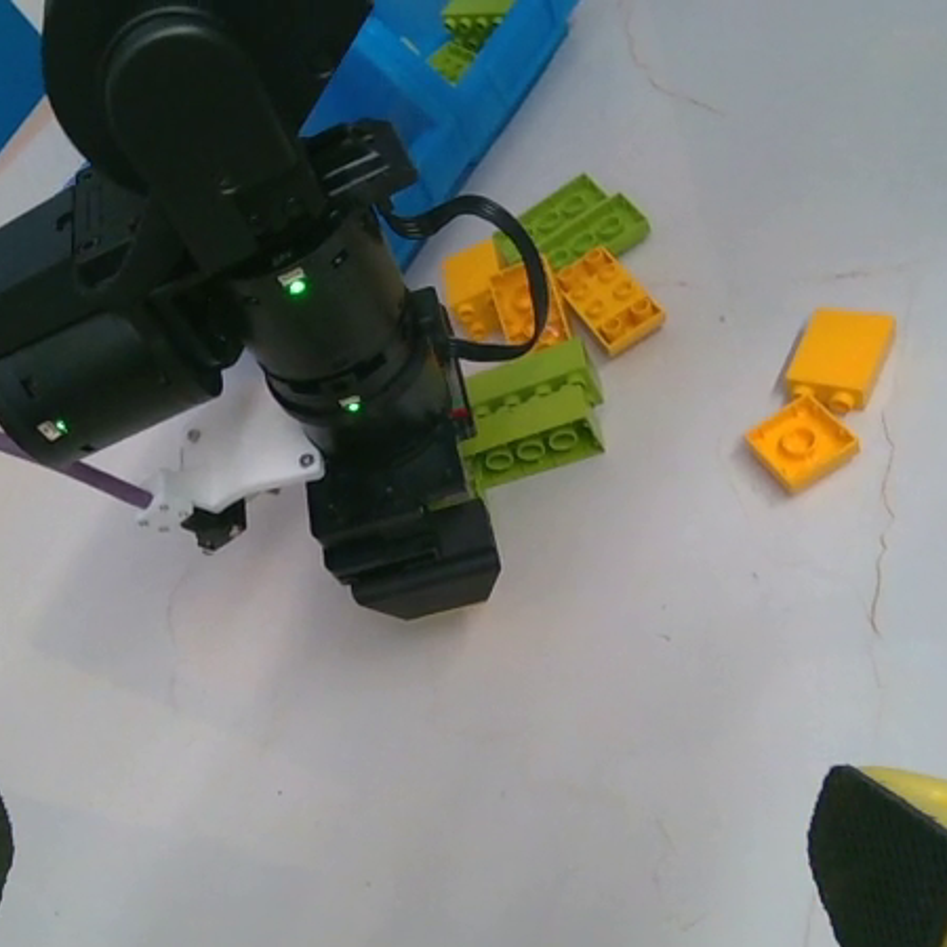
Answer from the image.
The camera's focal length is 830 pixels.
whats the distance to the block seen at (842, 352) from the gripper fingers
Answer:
32.6 centimeters.
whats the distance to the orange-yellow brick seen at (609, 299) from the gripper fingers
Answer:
36.1 centimeters.
